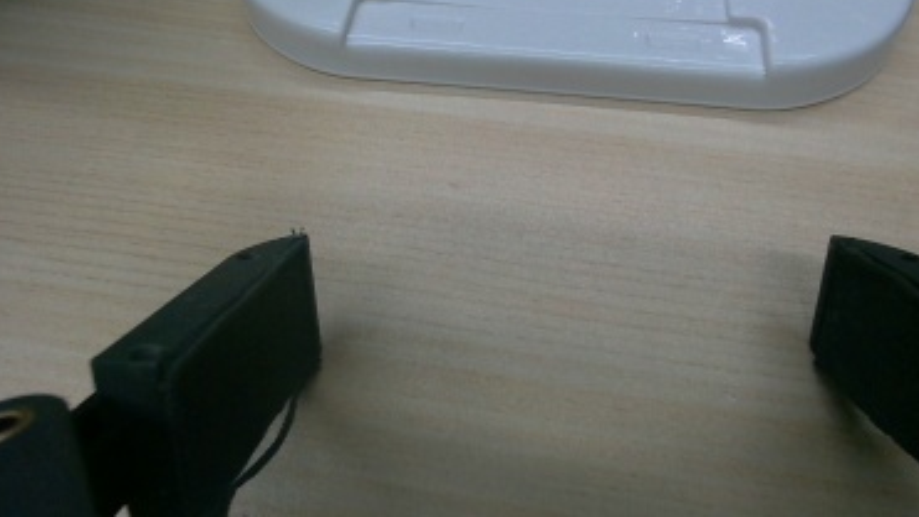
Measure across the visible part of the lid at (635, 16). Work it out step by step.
Real size ≈ 15.2 cm
Edge pixels: (251, 16), (905, 16)
Size in pixels = 905 − 251 = 654 px
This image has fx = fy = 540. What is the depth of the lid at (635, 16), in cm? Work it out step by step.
Depth = focal length × real size / size in pixels = 540 × 15.2 / 654 = 12.6 cm
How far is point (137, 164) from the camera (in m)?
0.119
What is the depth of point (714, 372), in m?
0.097
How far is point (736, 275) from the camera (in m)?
0.106
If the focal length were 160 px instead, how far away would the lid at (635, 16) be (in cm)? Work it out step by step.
Depth = focal length × real size / size in pixels = 160 × 15.2 / 654 = 3.7 cm
